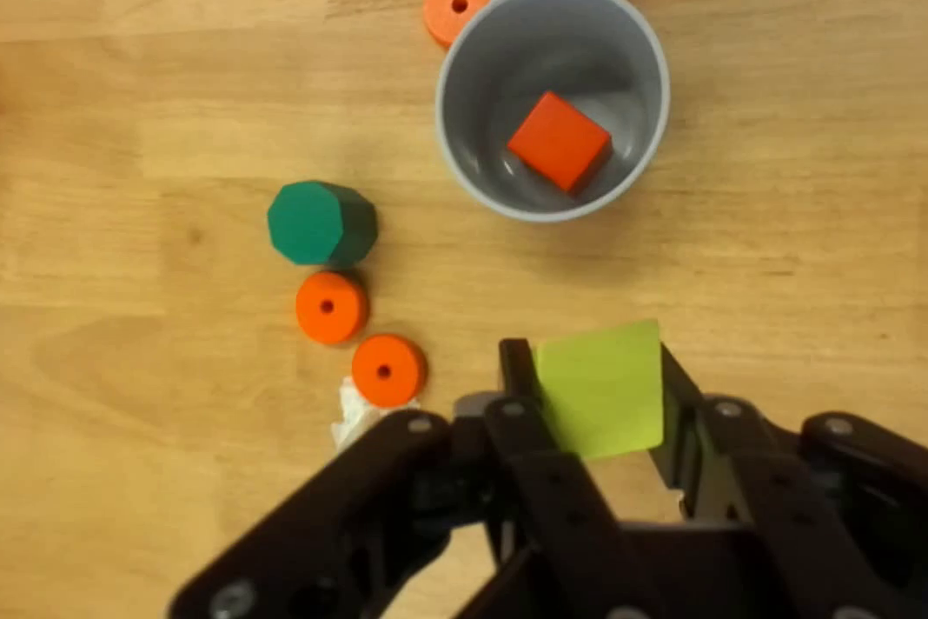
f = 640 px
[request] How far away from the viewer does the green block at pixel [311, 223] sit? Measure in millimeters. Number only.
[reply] 284
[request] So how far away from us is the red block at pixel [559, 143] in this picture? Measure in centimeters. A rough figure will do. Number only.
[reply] 26
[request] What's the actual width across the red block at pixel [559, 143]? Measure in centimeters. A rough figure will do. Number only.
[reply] 4
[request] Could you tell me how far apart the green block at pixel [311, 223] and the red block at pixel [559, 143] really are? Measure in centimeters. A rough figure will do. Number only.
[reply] 11
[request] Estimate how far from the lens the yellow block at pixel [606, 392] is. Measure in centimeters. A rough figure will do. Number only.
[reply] 14
